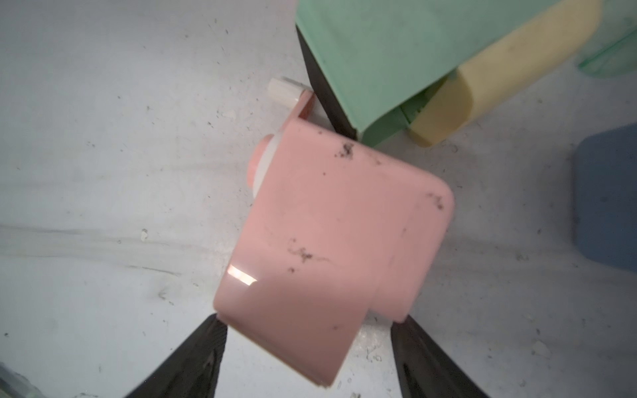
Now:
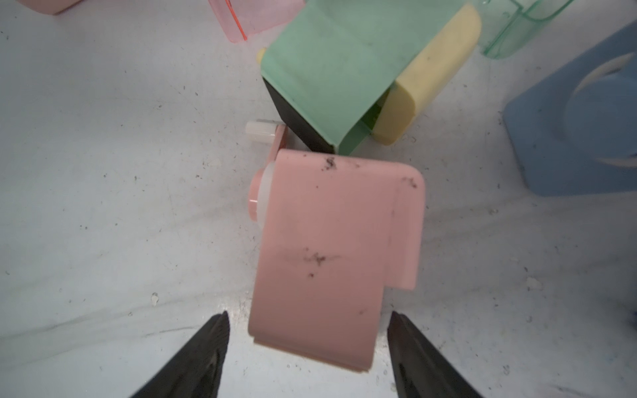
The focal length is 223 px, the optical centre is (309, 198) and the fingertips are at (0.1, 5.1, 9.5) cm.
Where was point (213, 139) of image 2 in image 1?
[233, 88]
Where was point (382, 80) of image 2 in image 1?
[441, 62]
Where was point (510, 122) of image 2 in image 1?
[581, 161]
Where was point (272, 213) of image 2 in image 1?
[266, 188]
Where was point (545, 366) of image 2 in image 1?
out of view
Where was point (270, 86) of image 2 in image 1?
[302, 38]
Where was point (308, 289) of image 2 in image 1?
[285, 284]
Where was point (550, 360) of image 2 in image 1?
out of view
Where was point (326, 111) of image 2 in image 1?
[358, 86]
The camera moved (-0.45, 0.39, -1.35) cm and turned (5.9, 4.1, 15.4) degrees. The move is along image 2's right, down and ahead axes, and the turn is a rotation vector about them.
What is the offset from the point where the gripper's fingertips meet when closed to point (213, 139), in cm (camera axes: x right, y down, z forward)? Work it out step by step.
In image 1: (233, 88)
Lens distortion: small
Corrected for the turn = (233, 88) rotated by (-5.9, -4.1, -15.4) degrees = (195, 138)
Disparity in x = 195 − 213 = -18 px
Pixels from centre = 195 − 309 = -114 px
Depth = (focal length × move right − pixels from centre × move ahead) / disparity = (223 × (-0.45) − (-114) × (-1.35)) / (-18) = (-100.35 − 153.9) / (-18) = -254.25 / (-18) = 14.1 cm
Right of the camera ≈ -6.1 cm
Down from the camera ≈ -3.5 cm
Offset = (right, down, depth) − fingertips = (-6.1, -3.5, 14.1) − (0.1, 5.1, 9.5) = (-6.2, -8.6, 4.6) cm
Would closing now pinch that exact spot? no
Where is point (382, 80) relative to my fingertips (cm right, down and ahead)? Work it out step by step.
In image 1: (441, 62)
Lens distortion: small
Corrected for the turn = (441, 62) rotated by (-5.9, -4.1, -15.4) degrees = (380, 70)
Disparity in y = 70 − 80 = -10 px
Pixels from centre = 70 − 198 = -128 px
Depth = (focal length × move down − pixels from centre × move ahead) / disparity = (223 × 0.39 − (-128) × (-1.35)) / (-10) = (86.97 − 172.8) / (-10) = -85.83 / (-10) = 8.6 cm
Right of the camera ≈ 2.8 cm
Down from the camera ≈ -4.3 cm
Offset = (right, down, depth) − fingertips = (2.8, -4.3, 8.6) − (0.1, 5.1, 9.5) = (2.7, -9.4, -0.9) cm
Would closing now pinch that exact spot? no
